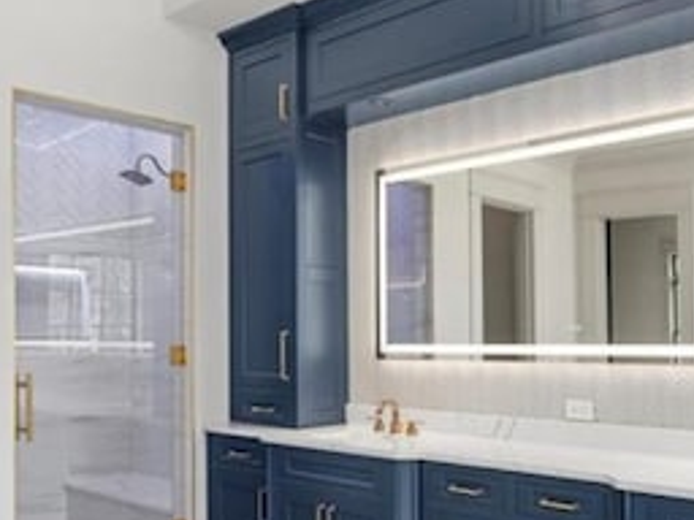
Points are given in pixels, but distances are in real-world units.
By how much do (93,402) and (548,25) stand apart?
269 centimetres

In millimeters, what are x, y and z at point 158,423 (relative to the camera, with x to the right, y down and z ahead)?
(-963, 852, 4546)

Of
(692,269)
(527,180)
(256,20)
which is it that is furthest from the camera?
(256,20)

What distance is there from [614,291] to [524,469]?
874 millimetres

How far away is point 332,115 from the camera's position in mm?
4393

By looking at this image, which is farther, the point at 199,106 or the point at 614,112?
the point at 199,106

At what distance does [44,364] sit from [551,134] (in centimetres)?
251

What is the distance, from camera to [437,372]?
4154 millimetres

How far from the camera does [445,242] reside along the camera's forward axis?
419 centimetres

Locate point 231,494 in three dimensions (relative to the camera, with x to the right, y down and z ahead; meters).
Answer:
(-0.58, 1.19, 4.42)

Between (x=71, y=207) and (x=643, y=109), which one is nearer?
(x=643, y=109)

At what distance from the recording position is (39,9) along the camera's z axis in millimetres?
4161

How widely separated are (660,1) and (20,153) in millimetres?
2776

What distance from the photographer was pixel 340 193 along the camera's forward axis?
4608 mm

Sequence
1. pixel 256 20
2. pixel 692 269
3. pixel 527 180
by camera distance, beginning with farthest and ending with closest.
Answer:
1. pixel 256 20
2. pixel 527 180
3. pixel 692 269

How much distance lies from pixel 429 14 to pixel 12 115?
187cm

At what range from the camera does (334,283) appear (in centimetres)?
452

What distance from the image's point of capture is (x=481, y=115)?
13.4 feet

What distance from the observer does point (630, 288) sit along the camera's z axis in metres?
3.48

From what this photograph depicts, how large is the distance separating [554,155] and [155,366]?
224 cm

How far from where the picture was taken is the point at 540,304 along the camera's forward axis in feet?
12.4

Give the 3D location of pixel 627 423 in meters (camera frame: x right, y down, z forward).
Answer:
(1.11, 0.65, 3.42)
